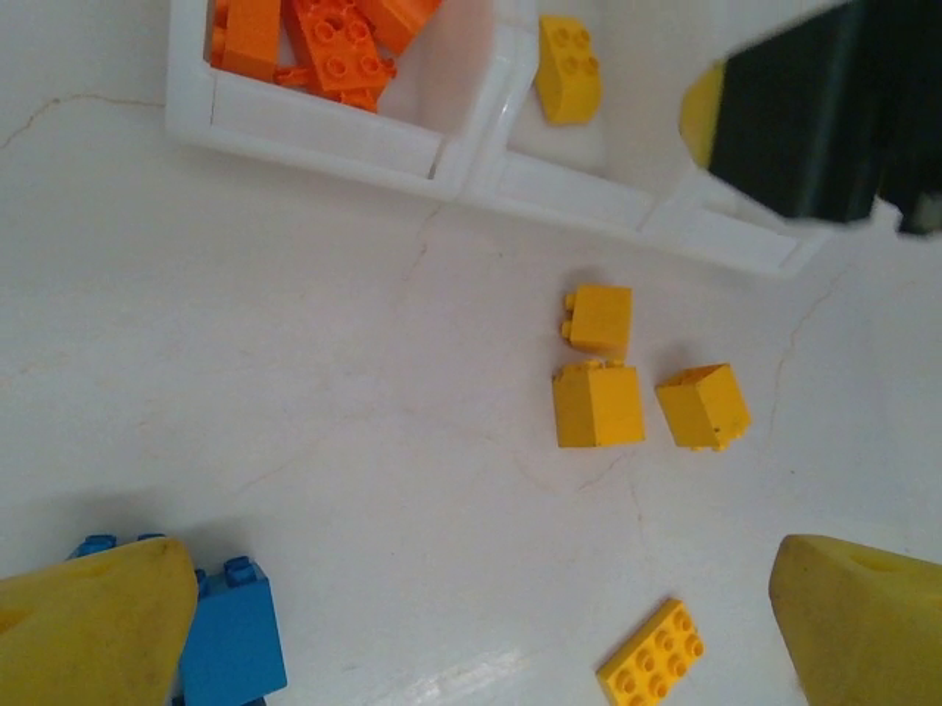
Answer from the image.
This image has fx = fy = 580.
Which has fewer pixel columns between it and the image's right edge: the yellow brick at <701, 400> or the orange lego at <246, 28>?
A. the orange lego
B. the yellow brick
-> B.
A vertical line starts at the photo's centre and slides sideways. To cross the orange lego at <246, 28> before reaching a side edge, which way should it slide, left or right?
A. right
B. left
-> B.
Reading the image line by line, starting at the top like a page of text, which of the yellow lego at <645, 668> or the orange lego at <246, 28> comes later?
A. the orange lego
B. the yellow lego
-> B.
